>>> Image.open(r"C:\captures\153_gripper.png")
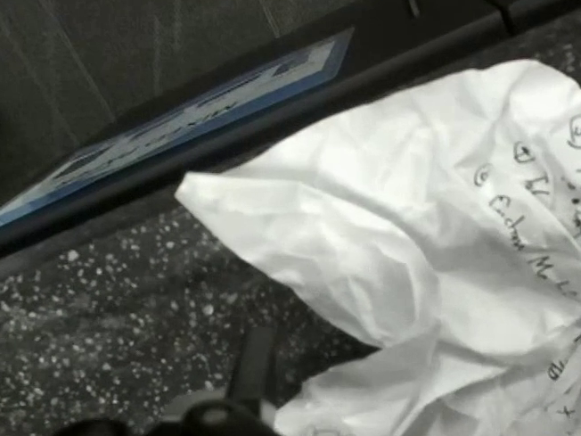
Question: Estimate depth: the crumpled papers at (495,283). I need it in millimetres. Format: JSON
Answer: {"result_mm": 170}

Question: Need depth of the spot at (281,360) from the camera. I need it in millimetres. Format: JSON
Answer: {"result_mm": 204}

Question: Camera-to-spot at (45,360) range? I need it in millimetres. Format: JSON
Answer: {"result_mm": 214}

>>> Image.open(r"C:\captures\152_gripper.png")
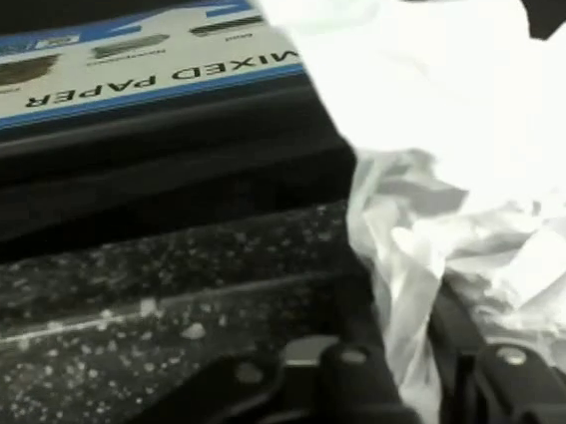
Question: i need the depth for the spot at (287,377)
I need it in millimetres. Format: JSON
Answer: {"result_mm": 126}

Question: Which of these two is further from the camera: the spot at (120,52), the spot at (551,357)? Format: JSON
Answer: {"result": "spot at (120,52)"}

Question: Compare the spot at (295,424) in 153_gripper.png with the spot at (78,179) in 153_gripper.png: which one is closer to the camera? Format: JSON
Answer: {"result": "spot at (295,424) in 153_gripper.png"}

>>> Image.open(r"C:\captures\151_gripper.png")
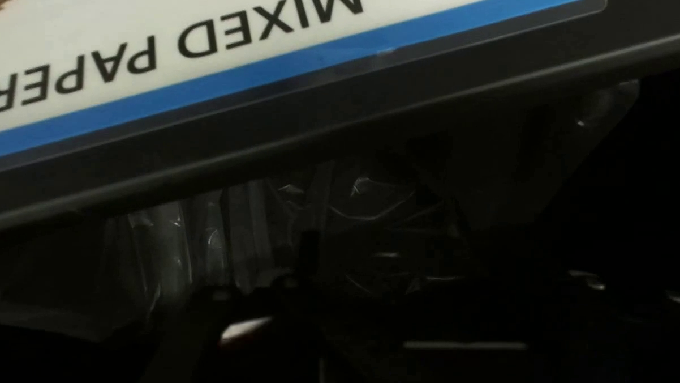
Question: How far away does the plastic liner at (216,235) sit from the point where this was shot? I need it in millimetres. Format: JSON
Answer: {"result_mm": 515}

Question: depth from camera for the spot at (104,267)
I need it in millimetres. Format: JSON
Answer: {"result_mm": 357}

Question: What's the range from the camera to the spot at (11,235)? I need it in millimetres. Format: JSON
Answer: {"result_mm": 145}

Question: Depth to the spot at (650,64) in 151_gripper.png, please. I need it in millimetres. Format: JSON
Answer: {"result_mm": 142}

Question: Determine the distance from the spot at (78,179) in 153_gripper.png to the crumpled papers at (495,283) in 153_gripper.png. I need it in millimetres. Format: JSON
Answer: {"result_mm": 337}

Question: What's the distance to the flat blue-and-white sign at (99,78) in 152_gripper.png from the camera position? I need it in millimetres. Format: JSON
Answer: {"result_mm": 399}

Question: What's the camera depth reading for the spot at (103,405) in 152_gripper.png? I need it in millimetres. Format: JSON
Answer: {"result_mm": 173}

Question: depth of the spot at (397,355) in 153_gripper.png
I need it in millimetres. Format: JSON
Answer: {"result_mm": 166}

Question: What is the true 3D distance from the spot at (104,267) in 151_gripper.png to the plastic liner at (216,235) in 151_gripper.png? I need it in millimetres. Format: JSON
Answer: {"result_mm": 166}

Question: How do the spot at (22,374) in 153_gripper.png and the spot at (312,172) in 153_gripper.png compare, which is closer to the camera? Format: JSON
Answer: {"result": "spot at (312,172) in 153_gripper.png"}

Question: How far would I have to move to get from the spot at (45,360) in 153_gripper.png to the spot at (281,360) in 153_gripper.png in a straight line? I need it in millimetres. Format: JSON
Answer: {"result_mm": 77}

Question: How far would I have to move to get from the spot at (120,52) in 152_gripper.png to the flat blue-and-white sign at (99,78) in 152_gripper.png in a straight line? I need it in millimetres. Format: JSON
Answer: {"result_mm": 51}

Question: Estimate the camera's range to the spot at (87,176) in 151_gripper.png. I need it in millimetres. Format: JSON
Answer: {"result_mm": 140}

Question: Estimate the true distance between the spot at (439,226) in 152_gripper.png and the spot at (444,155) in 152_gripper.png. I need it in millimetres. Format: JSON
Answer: {"result_mm": 15}

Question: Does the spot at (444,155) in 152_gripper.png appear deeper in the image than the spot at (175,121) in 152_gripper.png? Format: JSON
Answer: {"result": false}

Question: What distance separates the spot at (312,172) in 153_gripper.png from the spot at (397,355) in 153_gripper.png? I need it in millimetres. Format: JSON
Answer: {"result_mm": 53}

